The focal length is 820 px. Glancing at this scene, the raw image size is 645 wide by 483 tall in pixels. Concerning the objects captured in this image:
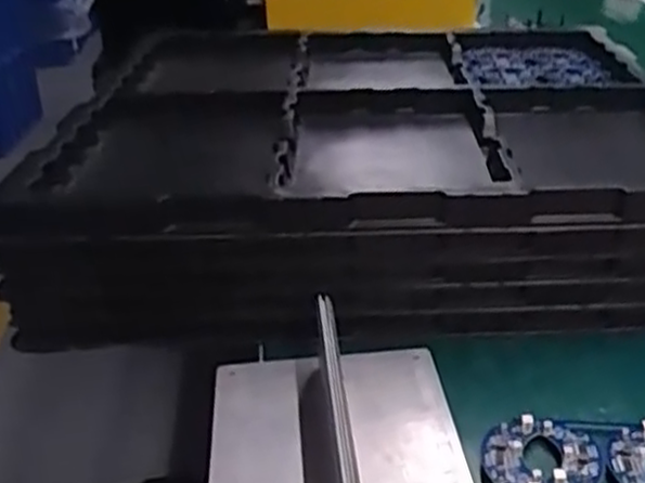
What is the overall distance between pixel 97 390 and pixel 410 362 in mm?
1420

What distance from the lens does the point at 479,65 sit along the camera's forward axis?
34.55 inches

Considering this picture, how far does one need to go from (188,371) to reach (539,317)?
132.2 centimetres

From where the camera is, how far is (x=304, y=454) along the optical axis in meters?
0.46

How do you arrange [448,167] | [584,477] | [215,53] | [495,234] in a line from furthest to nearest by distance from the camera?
[215,53], [448,167], [495,234], [584,477]

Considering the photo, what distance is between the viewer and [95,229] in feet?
1.81

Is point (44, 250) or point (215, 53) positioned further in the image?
point (215, 53)

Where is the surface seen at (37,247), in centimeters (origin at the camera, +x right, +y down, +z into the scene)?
(-18.3, 0.5, 55.7)

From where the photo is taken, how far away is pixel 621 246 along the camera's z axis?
0.55 metres

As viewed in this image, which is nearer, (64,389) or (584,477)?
(584,477)

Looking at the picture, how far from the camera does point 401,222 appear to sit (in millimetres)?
545

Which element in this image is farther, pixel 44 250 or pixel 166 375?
pixel 166 375

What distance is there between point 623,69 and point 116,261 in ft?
1.80

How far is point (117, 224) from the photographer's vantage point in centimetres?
55.0

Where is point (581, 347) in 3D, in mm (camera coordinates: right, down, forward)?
(180, 73, 556)

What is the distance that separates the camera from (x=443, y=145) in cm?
70.9

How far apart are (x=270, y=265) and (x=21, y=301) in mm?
174

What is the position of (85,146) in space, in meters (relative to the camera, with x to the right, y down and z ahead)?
(-0.193, -0.076, 0.710)

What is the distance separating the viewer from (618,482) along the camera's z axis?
42.5 cm

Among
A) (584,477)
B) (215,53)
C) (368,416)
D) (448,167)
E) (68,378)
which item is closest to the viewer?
(584,477)

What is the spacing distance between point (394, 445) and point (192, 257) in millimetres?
187

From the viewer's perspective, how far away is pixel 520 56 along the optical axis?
3.010ft

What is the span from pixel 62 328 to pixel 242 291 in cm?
13.5
